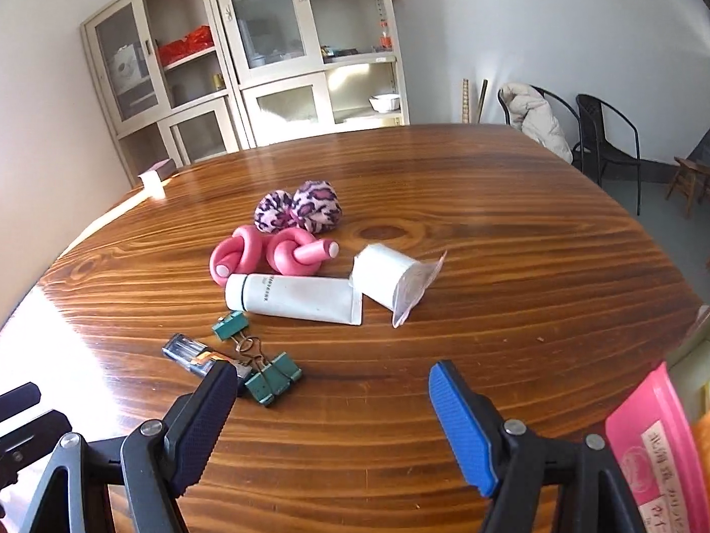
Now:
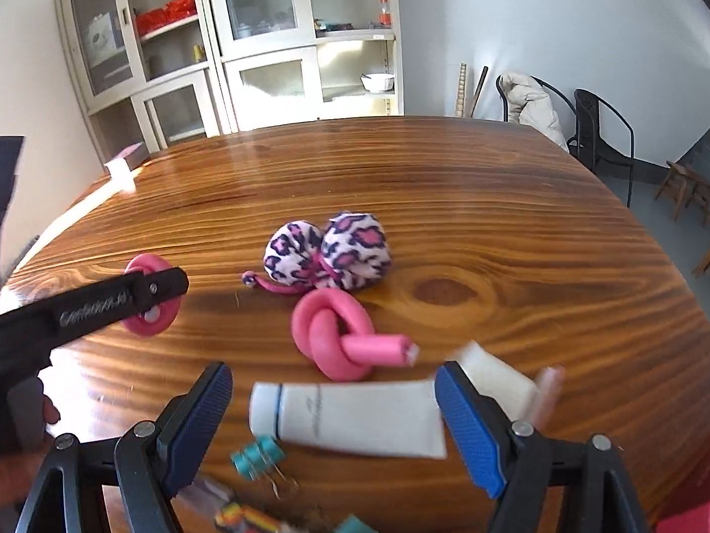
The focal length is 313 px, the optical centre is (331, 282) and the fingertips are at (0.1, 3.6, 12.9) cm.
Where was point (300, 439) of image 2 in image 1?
[258, 309]
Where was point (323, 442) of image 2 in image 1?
[273, 310]
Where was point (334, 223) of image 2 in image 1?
[299, 188]
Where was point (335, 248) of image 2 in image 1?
[298, 202]
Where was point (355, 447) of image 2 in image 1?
[294, 314]
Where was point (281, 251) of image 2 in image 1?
[264, 209]
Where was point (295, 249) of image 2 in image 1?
[274, 206]
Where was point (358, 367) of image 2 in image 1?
[304, 267]
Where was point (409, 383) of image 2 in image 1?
[338, 277]
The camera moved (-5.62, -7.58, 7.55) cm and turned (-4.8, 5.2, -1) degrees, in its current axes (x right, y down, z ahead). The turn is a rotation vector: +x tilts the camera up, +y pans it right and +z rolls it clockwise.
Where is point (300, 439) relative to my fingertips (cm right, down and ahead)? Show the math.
In image 1: (258, 309)
Lens distortion: too large to triangulate
Estimated depth ≈ 13.5 cm
Right of the camera ≈ -1.5 cm
Down from the camera ≈ 7.5 cm
From the fingertips = (right, down, depth) - fingertips = (-1.5, 7.5, 13.5) - (0.1, 3.6, 12.9) = (-1.6, 3.9, 0.6) cm
Would the fingertips close on that exact spot? no
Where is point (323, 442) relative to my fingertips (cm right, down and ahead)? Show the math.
In image 1: (273, 310)
Lens distortion: too large to triangulate
Estimated depth ≈ 13.5 cm
Right of the camera ≈ -0.4 cm
Down from the camera ≈ 7.6 cm
From the fingertips = (right, down, depth) - fingertips = (-0.4, 7.6, 13.5) - (0.1, 3.6, 12.9) = (-0.5, 4.0, 0.6) cm
Would the fingertips close on that exact spot? no
